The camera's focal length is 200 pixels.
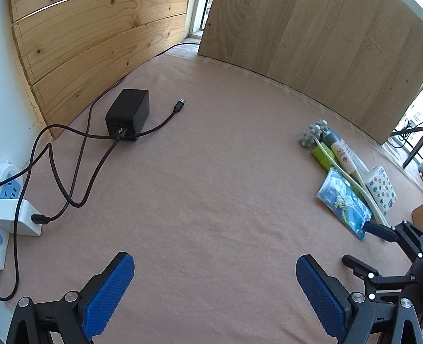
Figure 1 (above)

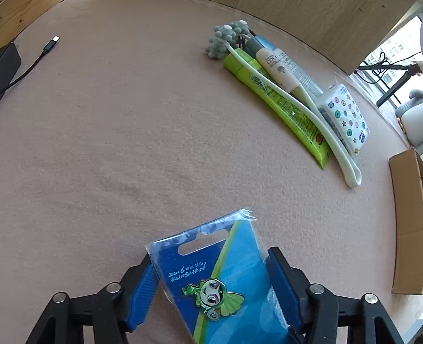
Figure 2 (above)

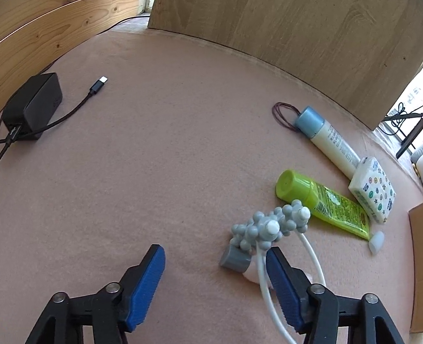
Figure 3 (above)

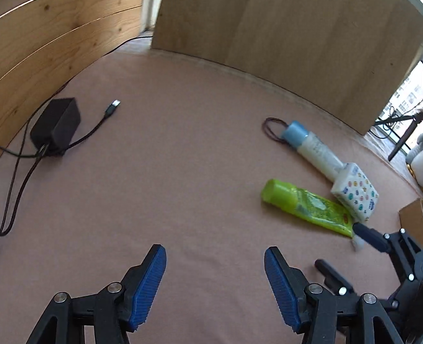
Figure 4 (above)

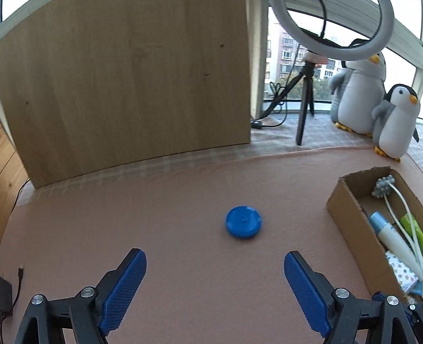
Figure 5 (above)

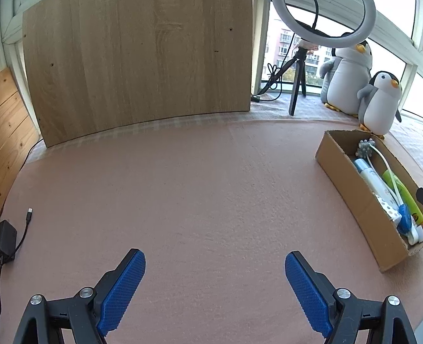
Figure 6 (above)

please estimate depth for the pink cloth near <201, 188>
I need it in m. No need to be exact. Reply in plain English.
From the lens, the pink cloth near <201, 188> is about 0.29 m away.
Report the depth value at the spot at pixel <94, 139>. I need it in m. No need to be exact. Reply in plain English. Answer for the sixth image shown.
From where the picture was taken, the spot at pixel <94, 139> is about 0.40 m away.
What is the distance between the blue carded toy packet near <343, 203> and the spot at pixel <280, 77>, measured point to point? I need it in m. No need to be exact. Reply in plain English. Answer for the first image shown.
The straight-line distance between the blue carded toy packet near <343, 203> and the spot at pixel <280, 77> is 0.32 m.
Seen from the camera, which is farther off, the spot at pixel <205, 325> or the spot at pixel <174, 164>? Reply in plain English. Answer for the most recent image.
As for the spot at pixel <205, 325> and the spot at pixel <174, 164>, the farther away is the spot at pixel <174, 164>.
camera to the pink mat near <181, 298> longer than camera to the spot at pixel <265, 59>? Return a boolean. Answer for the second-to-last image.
False
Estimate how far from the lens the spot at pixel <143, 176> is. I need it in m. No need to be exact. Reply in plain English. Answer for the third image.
Measured from the camera, the spot at pixel <143, 176> is 0.15 m away.
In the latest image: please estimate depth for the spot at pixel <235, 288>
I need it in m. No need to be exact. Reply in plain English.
The distance between the lens and the spot at pixel <235, 288> is 0.19 m.
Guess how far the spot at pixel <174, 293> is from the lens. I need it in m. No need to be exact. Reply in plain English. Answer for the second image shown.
The spot at pixel <174, 293> has a depth from the camera of 0.09 m.
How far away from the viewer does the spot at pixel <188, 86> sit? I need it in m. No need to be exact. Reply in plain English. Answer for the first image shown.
The distance between the lens and the spot at pixel <188, 86> is 0.33 m.
